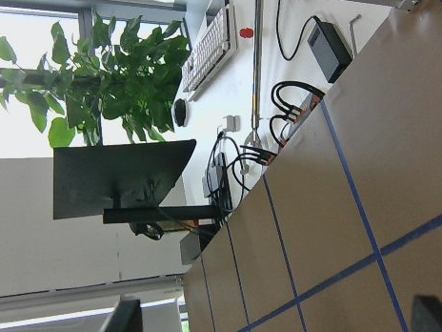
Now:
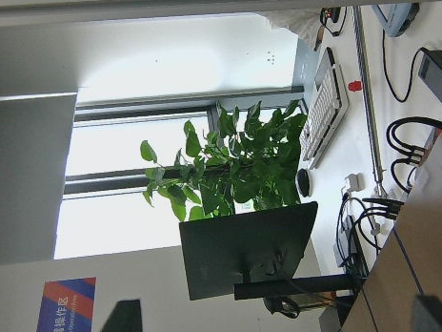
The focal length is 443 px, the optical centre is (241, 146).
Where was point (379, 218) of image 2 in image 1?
[250, 162]
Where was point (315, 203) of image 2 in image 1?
[194, 141]
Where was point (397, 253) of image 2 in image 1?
[263, 196]
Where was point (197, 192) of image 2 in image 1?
[62, 102]
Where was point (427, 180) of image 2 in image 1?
[300, 141]
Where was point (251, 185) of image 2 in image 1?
[122, 103]
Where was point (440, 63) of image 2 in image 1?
[328, 37]
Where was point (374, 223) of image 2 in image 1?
[244, 165]
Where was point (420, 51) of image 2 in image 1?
[312, 18]
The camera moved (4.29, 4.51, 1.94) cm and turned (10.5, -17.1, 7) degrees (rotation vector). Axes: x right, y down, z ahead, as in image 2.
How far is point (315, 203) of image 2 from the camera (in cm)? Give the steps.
Match in image 1: (194, 141)
Lens distortion: small
With the camera's turn undone = (194, 141) rotated by (-10.5, 17.1, -7) degrees = (333, 222)
Parallax in y = 222 - 203 = 19 px
Pixels from centre = 222 - 146 = 76 px
Depth = (focal length * move down - pixels from centre * move ahead) / parallax = (443 * 4.51 - 76 * 1.94) / 19 = (1997.93 - 147.44) / 19 = 1850.49 / 19 = 97.4 cm
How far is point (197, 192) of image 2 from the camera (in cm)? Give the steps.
Match in image 1: (62, 102)
Lens distortion: small
With the camera's turn undone = (62, 102) rotated by (-10.5, 17.1, -7) degrees = (204, 197)
Parallax in x = 204 - 197 = 7 px, too small to triangulate
Depth by eye ≈ 316.1 cm
